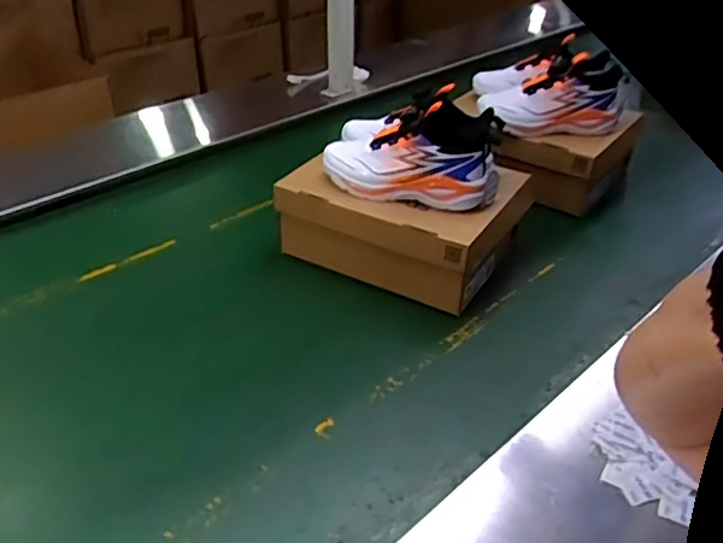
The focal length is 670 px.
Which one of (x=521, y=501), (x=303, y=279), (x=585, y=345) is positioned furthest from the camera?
(x=303, y=279)

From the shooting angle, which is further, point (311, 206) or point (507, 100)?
point (507, 100)

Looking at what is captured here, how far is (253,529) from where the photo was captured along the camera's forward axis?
2.054 ft

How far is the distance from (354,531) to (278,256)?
46.3cm

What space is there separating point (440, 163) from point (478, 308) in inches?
8.07

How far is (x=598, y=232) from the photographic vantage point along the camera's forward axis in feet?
3.56

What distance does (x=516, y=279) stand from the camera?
993 millimetres

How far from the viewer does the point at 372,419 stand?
2.438ft

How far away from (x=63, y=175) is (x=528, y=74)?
3.984 feet

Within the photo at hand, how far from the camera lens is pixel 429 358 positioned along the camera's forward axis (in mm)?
828

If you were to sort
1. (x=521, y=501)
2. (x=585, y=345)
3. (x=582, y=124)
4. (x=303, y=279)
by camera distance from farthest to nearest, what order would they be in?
(x=582, y=124)
(x=303, y=279)
(x=585, y=345)
(x=521, y=501)

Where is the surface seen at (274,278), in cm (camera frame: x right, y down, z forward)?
(-12.8, 1.0, 97.9)

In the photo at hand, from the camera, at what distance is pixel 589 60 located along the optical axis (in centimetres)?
109.3

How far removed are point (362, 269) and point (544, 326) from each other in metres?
0.26

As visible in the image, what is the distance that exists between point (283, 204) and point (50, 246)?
392 millimetres

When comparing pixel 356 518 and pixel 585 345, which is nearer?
pixel 356 518

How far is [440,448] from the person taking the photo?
70.6 cm

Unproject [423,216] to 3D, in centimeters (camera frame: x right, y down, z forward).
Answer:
(8.1, -7.1, 87.0)

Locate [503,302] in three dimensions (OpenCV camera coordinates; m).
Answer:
(0.192, 0.042, 0.907)

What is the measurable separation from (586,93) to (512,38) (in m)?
0.73

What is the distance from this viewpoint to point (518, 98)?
3.607ft

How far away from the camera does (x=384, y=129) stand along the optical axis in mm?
932

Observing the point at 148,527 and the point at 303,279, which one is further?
the point at 303,279
